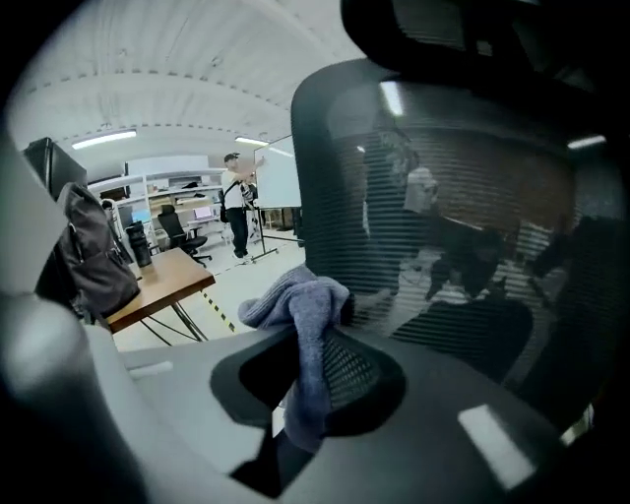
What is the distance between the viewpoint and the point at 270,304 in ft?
0.350

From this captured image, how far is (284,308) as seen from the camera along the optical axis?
0.105 m

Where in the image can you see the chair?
(444, 217)
